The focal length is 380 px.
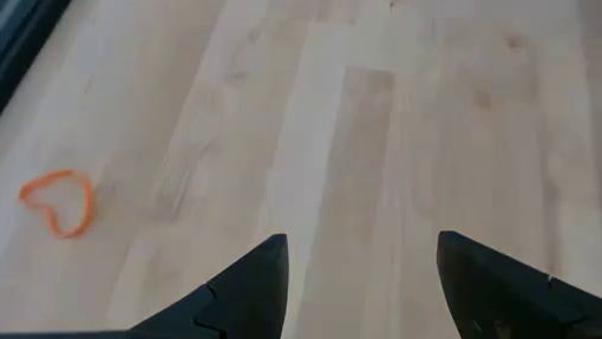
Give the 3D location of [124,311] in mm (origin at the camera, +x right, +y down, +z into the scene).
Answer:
(-129, 104, 285)

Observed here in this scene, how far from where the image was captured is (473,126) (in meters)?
0.339

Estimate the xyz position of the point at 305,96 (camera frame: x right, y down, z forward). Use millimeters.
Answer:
(5, -68, 360)

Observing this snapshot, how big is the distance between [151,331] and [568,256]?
330mm

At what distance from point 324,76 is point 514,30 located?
0.207 metres

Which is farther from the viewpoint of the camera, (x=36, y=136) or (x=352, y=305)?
(x=36, y=136)

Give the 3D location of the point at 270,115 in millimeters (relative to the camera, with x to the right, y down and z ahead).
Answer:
(-27, -49, 353)

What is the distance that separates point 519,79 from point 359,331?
28.0 cm

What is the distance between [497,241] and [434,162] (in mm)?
82

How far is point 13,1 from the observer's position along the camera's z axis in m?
0.408

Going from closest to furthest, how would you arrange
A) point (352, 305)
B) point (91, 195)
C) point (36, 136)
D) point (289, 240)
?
point (352, 305), point (289, 240), point (91, 195), point (36, 136)

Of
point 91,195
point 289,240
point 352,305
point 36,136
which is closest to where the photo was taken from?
point 352,305

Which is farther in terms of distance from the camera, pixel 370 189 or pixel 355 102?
pixel 355 102

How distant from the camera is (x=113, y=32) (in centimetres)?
40.0

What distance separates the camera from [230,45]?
389 mm

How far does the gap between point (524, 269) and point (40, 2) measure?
1.588 ft

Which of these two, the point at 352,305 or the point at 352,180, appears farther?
the point at 352,180

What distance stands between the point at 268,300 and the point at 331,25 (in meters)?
0.362

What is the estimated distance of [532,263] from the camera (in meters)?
0.285

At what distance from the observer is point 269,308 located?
0.273ft

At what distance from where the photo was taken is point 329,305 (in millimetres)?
280

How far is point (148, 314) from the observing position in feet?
0.930

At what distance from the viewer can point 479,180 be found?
31.7 centimetres
